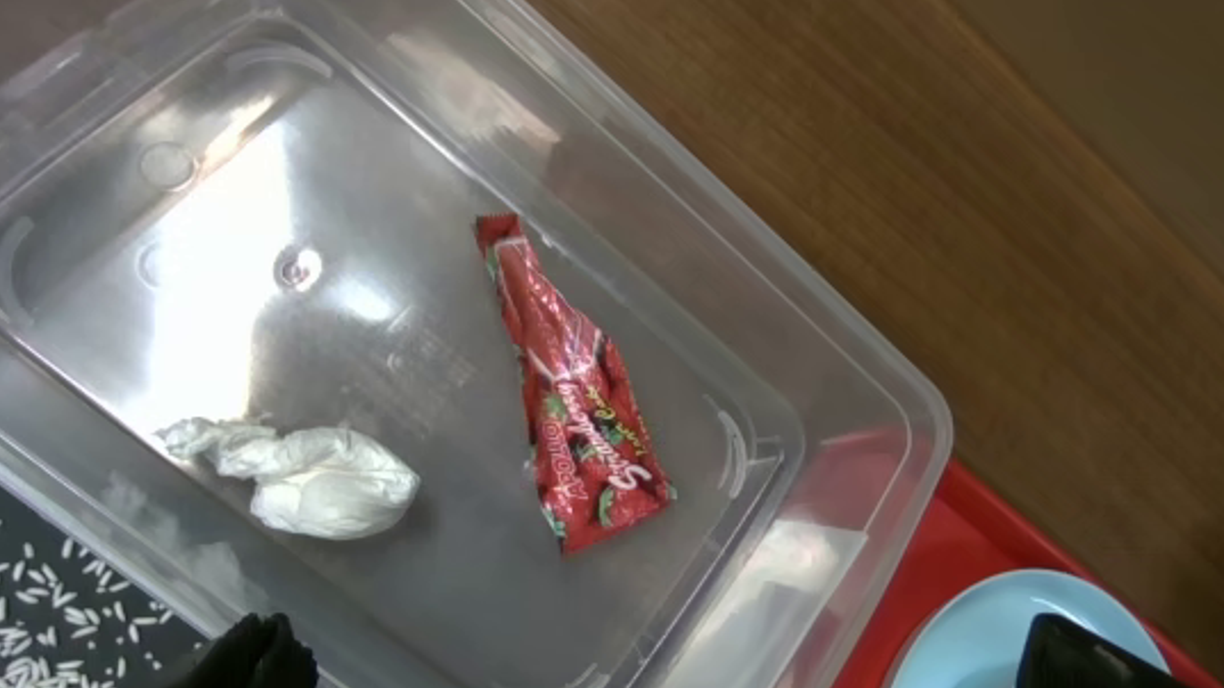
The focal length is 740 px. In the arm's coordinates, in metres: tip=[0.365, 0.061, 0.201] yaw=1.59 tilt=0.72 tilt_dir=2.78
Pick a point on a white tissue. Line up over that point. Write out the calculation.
White tissue: at (333, 484)
Going straight down, the gripper lands at: (496, 579)
Error right in the picture ≈ -0.058 m
Error up in the picture ≈ 0.033 m
Picture right, in the arm's axes = (cos(yaw), sin(yaw)) = (cos(1.59), sin(1.59)) = (-0.019, 1.000)
Picture up, in the arm's axes = (-sin(yaw), cos(yaw)) = (-1.000, -0.019)
Move = error right × picture right + error up × picture up = -0.058 × (-0.019, 1.000) + 0.033 × (-1.000, -0.019) = (-0.032, -0.059) m
Target = tip + move = (0.365, 0.061) + (-0.032, -0.059) = (0.333, 0.002) m
Length of the move = √((-0.032)² + (-0.059)²) = 0.067 m
Lined up already (within 0.02 m)? 0.067 ≥ 0.02, so no
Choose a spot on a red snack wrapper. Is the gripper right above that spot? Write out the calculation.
Red snack wrapper: at (602, 481)
Going straight down, the gripper lands at: (496, 579)
Error right in the picture ≈ 0.039 m
Error up in the picture ≈ 0.039 m
Picture right, in the arm's axes = (cos(yaw), sin(yaw)) = (cos(1.59), sin(1.59)) = (-0.019, 1.000)
Picture up, in the arm's axes = (-sin(yaw), cos(yaw)) = (-1.000, -0.019)
Move = error right × picture right + error up × picture up = 0.039 × (-0.019, 1.000) + 0.039 × (-1.000, -0.019) = (-0.040, 0.038) m
Target = tip + move = (0.365, 0.061) + (-0.040, 0.038) = (0.325, 0.099) m
Length of the move = √((-0.040)² + 0.038²) = 0.055 m
Lined up (within 0.02 m)? 0.055 ≥ 0.02, so no
